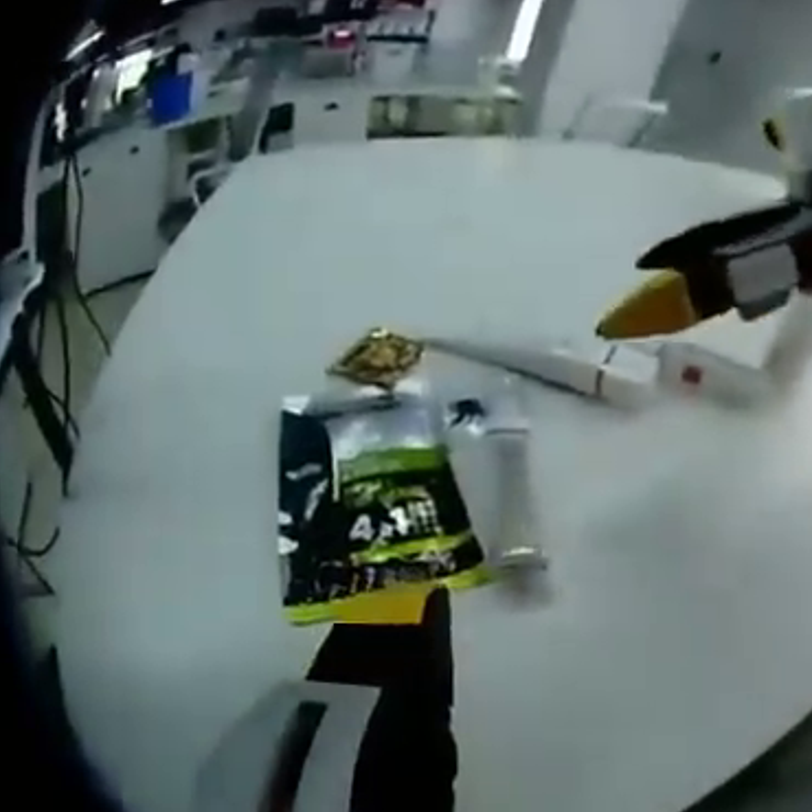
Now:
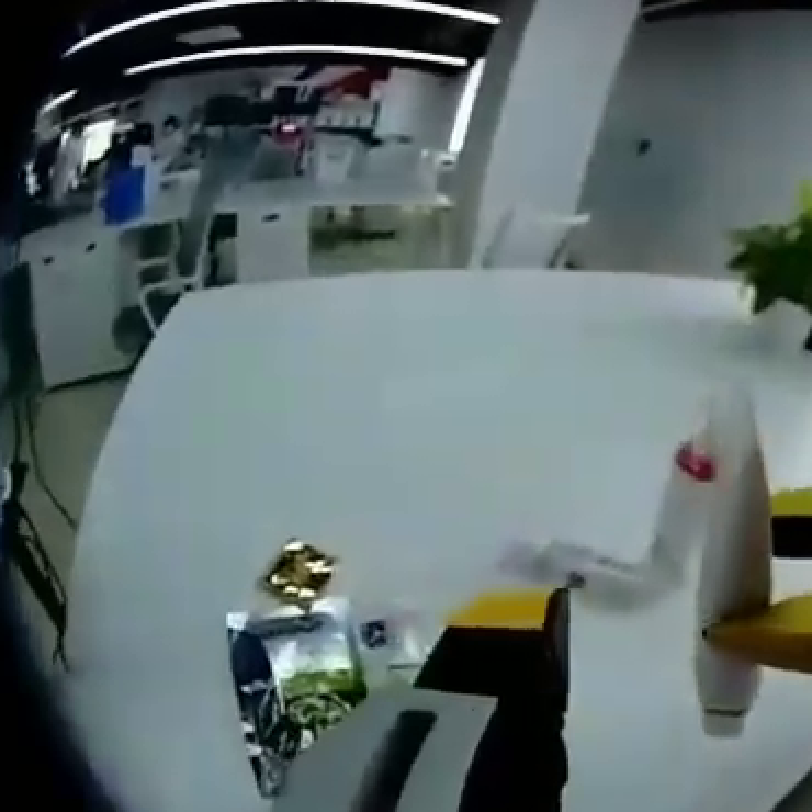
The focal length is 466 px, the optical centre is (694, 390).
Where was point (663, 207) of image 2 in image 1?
[733, 115]
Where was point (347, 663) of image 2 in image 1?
[429, 440]
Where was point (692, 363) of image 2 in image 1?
hidden
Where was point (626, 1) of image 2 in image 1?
out of view
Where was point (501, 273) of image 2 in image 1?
[583, 146]
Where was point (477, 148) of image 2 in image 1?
[545, 45]
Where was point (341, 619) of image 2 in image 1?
[427, 398]
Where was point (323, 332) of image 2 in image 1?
[407, 176]
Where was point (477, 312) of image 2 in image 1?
[565, 170]
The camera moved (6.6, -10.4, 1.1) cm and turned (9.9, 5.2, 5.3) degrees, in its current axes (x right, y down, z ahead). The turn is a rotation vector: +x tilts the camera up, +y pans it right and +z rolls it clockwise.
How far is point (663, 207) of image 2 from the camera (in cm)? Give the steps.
Same point in image 1: (733, 115)
Lens distortion: too large to triangulate
Depth by eye ≈ 306.6 cm
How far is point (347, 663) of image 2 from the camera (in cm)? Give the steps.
Same point in image 1: (429, 440)
Lens distortion: too large to triangulate
Depth by eye ≈ 21.5 cm
